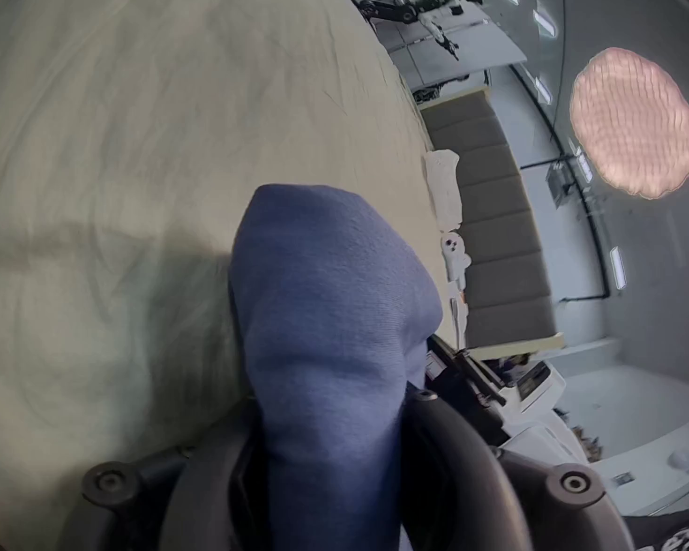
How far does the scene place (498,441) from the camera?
0.170 meters

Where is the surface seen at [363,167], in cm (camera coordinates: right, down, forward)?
(1.8, -10.4, 24.1)

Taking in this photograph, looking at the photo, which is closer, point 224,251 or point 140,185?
point 140,185

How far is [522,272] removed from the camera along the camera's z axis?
33.34 inches

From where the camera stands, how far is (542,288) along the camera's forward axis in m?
0.808

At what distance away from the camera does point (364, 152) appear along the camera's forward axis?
0.255 metres

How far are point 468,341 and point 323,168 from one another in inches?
37.17

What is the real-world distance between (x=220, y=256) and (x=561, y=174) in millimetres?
7435

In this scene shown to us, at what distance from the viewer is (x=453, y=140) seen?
1.013m

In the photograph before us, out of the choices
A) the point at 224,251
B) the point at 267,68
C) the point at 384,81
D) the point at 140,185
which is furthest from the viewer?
the point at 384,81

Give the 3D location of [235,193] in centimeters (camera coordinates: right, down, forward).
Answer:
(-4.5, -3.4, 10.0)

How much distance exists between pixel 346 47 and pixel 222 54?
0.301m

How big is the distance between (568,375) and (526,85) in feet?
26.112

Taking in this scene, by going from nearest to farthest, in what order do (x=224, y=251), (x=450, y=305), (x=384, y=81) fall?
1. (x=224, y=251)
2. (x=384, y=81)
3. (x=450, y=305)

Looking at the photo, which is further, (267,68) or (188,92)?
(267,68)

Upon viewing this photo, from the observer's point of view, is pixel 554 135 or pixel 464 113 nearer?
pixel 464 113

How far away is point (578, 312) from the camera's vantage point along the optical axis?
486.5 centimetres

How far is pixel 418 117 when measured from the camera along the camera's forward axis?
92.7cm

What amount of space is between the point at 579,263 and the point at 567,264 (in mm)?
342

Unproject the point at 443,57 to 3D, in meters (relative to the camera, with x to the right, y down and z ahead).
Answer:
(1.118, -2.450, 2.181)

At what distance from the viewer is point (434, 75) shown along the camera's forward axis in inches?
86.97

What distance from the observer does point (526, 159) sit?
532.8cm
